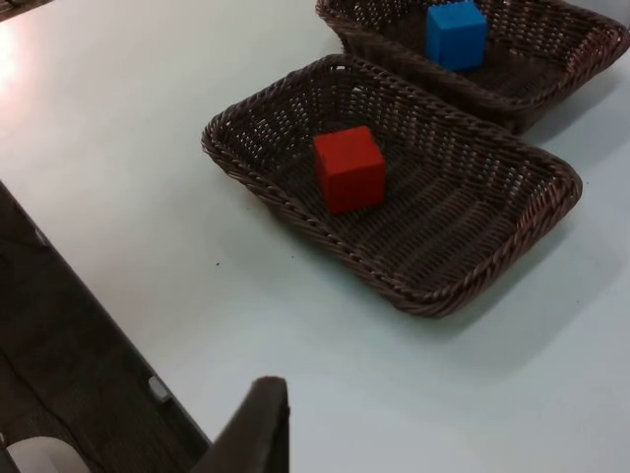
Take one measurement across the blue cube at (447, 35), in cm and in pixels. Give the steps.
Actual size ~ 6.2 cm
Endpoints: (426, 35), (485, 35)
Apparent size = 485 - 426 = 59 px
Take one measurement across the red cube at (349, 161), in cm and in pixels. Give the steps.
Actual size ~ 6.7 cm
Endpoints: (343, 131), (359, 207)
Apparent size = sqrt((359 - 343)**2 + (207 - 131)**2) = 78 px
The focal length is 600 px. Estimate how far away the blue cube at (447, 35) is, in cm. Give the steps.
Depth = focal length * actual size / apparent size = 600 * 6.2 / 59 = 63.1 cm
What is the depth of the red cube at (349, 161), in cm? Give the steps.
Depth = focal length * actual size / apparent size = 600 * 6.7 / 78 = 51.5 cm
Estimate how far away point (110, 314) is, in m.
0.495
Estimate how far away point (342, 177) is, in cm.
49.9
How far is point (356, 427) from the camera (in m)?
0.414
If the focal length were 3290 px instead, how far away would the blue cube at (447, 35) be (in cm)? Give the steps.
Depth = focal length * actual size / apparent size = 3290 * 6.2 / 59 = 345.7 cm
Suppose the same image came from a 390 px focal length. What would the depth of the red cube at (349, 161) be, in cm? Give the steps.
Depth = focal length * actual size / apparent size = 390 * 6.7 / 78 = 33.5 cm
